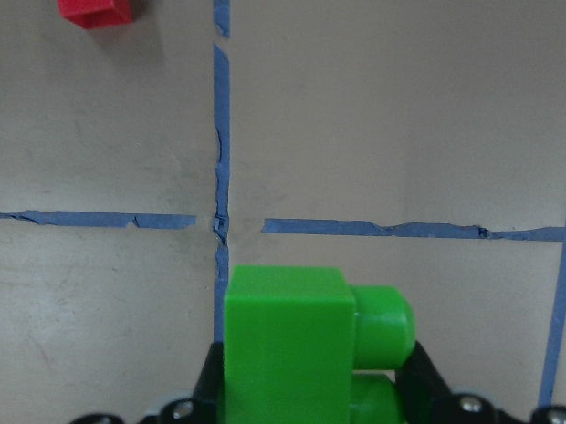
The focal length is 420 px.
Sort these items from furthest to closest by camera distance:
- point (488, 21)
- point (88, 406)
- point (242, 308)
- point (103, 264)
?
point (88, 406) > point (103, 264) > point (488, 21) > point (242, 308)

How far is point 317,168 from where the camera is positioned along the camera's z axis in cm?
28.0

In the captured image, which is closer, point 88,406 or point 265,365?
point 265,365

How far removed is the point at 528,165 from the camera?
11.05 inches

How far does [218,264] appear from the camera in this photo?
0.292 meters

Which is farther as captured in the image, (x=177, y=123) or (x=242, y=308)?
(x=177, y=123)

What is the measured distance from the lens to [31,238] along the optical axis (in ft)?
0.945

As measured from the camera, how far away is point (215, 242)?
0.289 m

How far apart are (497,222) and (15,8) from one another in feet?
1.116

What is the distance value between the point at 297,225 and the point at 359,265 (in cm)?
5.1

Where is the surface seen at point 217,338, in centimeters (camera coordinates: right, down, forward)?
(-4.6, 9.0, 30.1)

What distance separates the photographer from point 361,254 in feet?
0.955

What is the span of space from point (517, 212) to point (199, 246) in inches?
8.51

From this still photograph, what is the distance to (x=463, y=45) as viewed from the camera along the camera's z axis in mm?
266

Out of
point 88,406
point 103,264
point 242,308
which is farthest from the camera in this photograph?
point 88,406

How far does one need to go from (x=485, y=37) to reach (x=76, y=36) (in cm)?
25.6

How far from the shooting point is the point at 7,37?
264 millimetres

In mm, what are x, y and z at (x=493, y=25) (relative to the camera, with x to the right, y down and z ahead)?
(132, -117, 264)

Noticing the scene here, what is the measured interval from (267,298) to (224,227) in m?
0.168

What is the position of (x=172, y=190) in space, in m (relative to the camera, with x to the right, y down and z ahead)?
(-0.073, -0.015, 0.282)

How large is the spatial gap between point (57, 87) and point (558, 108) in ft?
1.057

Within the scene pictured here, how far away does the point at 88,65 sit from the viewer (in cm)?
26.7

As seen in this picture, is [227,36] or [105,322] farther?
[105,322]
